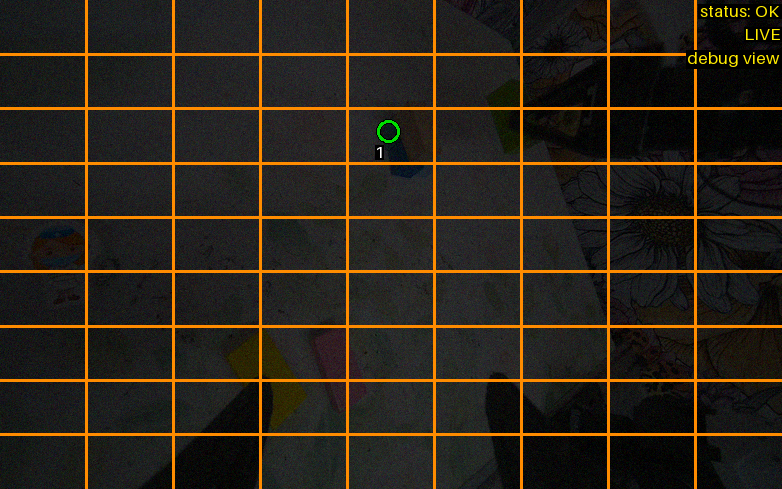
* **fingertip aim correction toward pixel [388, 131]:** Right by 0.013m, up by 0.041m.
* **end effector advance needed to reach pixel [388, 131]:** 0.303m.
